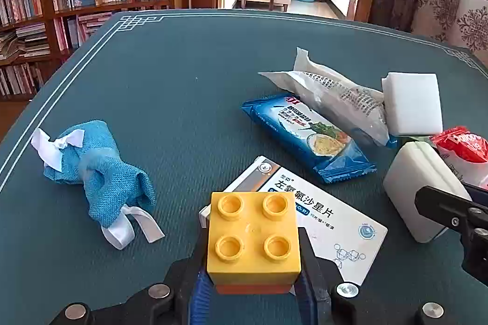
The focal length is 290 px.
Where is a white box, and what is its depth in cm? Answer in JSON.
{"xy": [345, 236], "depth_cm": 16.1}
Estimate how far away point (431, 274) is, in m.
0.162
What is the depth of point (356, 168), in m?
0.213
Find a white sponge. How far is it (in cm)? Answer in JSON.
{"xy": [410, 95], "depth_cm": 19.7}
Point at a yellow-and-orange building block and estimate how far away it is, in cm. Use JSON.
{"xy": [252, 242], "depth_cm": 9.3}
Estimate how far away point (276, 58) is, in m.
0.344
